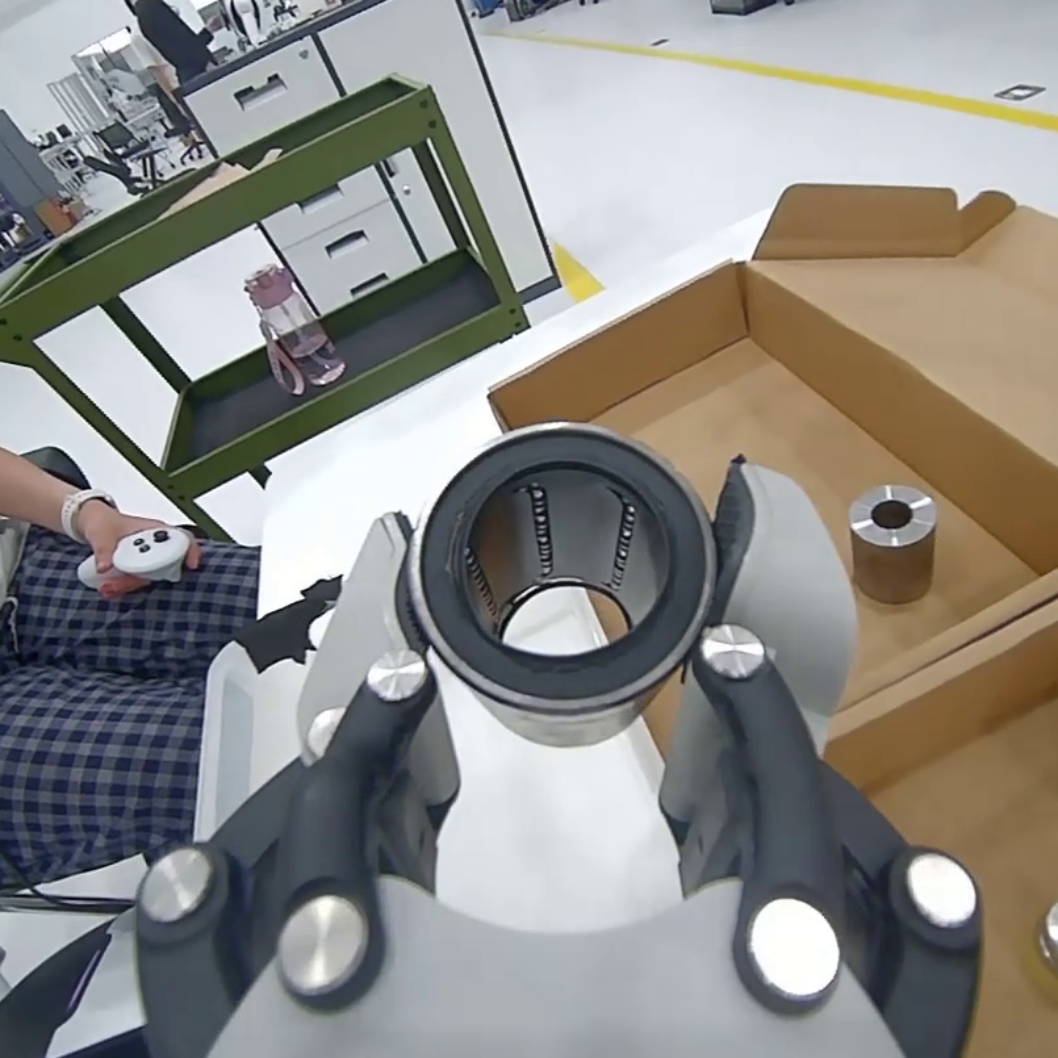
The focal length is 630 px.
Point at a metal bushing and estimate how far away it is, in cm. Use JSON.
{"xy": [891, 523], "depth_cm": 30.4}
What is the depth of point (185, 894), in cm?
6.7
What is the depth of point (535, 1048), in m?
0.052
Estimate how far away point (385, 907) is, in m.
0.062
